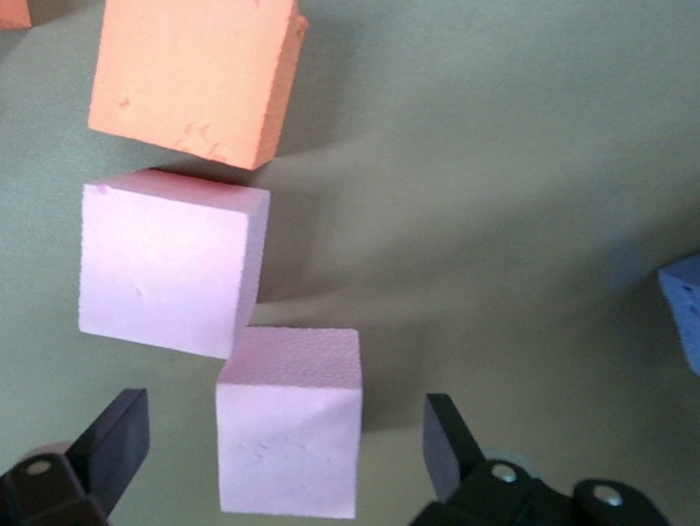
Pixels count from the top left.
When the gripper slides sideways to push the purple-blue block at (680, 278), which side of the gripper leads, left or right, from the camera's view? right
If a text caption were centered exactly between the purple-blue block at (680, 278) and the orange block at (200, 47), on which side of the caption would the purple-blue block at (680, 278) be: left or right? right
If one sentence says the orange block at (200, 47) is not left of centre and another says the orange block at (200, 47) is not right of centre, which sentence is wrong, the first or the second? the first
